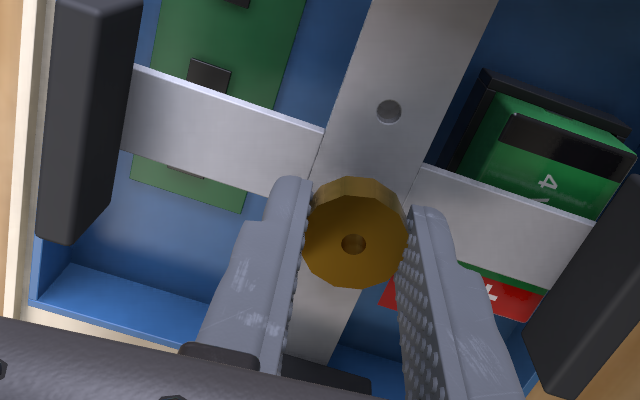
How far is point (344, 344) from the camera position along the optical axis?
0.261 metres

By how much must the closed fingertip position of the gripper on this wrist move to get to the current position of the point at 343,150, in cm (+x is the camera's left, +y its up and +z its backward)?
(0.3, 2.2, -1.1)

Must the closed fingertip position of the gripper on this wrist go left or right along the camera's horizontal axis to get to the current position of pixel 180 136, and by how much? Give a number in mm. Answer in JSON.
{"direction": "left", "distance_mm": 54}

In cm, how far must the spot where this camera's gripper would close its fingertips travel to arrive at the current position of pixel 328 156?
2.5

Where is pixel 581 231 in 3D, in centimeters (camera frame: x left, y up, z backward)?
(-8.6, -1.0, -17.1)

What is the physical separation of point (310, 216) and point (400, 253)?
0.087 feet

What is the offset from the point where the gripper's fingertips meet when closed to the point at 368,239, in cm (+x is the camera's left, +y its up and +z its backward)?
(-0.3, -0.4, 1.3)

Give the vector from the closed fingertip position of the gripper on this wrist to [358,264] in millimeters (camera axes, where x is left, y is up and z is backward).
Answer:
(-1, -12, 9)

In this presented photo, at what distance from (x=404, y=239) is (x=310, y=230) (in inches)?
0.99

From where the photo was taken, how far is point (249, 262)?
106mm

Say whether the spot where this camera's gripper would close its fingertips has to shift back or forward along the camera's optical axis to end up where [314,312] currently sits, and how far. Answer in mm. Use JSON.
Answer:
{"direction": "forward", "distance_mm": 41}

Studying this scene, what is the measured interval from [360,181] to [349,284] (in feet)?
0.096

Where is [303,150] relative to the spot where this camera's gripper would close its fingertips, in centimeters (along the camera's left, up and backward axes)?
(1.5, 2.2, -1.2)

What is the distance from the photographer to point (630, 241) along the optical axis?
0.150 metres

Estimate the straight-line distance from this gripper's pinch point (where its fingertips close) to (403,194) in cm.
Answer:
2.5

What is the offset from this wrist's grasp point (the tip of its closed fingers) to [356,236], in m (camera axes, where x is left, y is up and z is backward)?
(-0.001, -0.004, 0.002)

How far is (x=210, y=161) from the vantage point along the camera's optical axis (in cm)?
16.8

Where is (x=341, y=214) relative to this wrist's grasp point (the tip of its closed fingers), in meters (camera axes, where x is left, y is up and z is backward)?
(0.004, 0.002, 0.015)

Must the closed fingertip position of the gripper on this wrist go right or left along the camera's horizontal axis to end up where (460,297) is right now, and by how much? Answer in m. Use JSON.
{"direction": "right", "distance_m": 0.020}

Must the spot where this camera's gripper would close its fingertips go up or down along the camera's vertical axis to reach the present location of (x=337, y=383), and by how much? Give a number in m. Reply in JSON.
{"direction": "down", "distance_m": 0.064}
